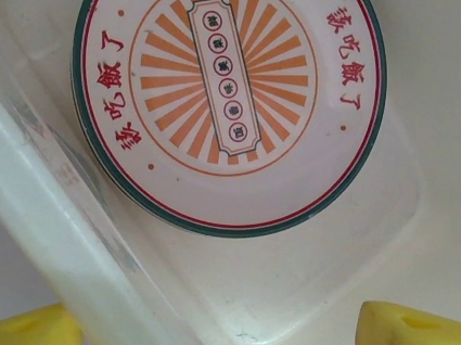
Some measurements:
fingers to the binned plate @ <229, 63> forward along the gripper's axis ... 17 centimetres
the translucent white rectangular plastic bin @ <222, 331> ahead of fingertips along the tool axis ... 13 centimetres
